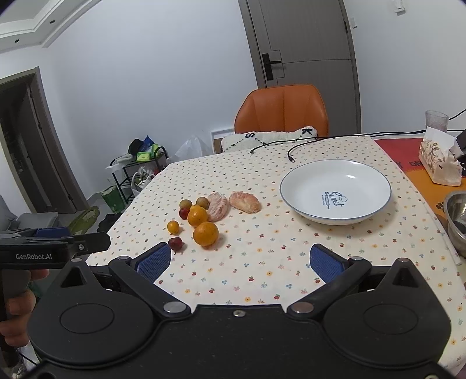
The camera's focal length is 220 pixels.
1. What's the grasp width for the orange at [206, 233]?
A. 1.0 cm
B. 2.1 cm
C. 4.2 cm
C
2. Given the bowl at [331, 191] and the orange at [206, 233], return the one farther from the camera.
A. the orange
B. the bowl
B
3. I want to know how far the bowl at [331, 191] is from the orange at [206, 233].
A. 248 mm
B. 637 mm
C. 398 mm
A
